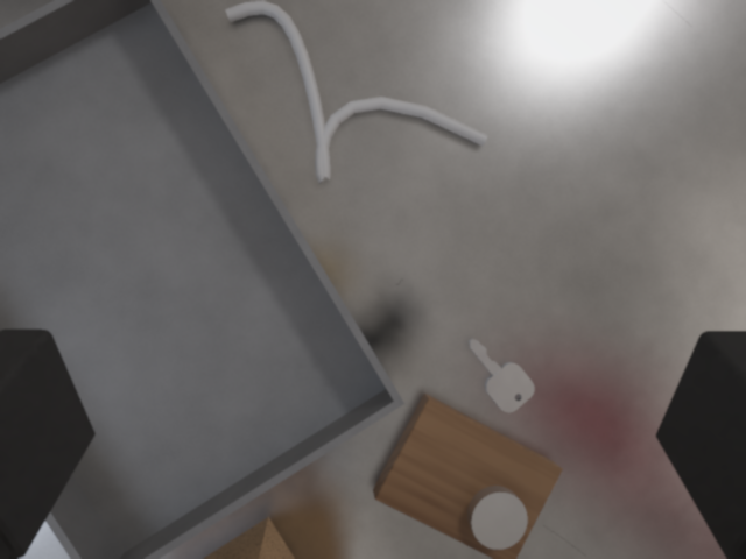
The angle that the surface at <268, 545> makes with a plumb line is 0 deg.
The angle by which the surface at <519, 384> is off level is 0 deg.
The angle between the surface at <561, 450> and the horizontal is 0 deg.
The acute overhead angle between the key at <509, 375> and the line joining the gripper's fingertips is 51 deg.
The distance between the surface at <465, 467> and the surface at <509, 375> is 54 millimeters.
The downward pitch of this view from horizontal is 84 deg.
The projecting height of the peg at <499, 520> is 8 millimeters.
